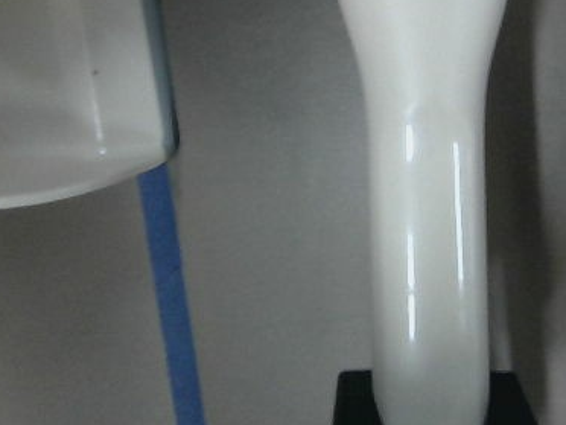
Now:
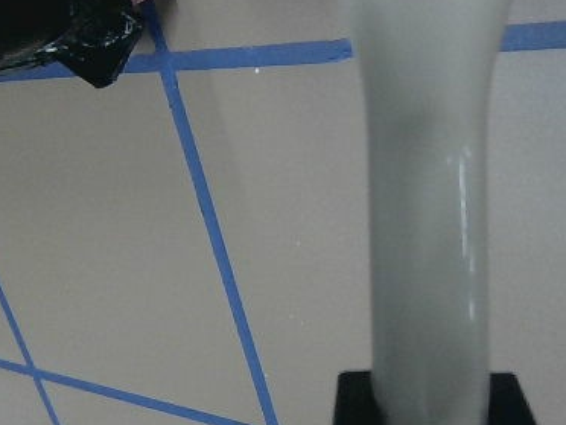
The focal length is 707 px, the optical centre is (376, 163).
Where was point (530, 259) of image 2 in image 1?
out of view
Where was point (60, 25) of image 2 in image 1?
out of view
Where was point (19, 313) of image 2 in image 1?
out of view
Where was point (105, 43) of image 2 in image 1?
out of view
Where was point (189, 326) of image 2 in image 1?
out of view
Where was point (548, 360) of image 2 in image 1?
out of view
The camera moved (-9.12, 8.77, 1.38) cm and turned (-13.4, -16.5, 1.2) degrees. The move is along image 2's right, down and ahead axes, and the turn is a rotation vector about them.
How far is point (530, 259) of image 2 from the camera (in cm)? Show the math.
Same point in image 1: out of view, so can't triangulate
Depth by eye ≈ 29.5 cm
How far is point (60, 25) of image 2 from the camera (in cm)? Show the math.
Same point in image 1: out of view, so can't triangulate
Depth by eye ≈ 27.8 cm
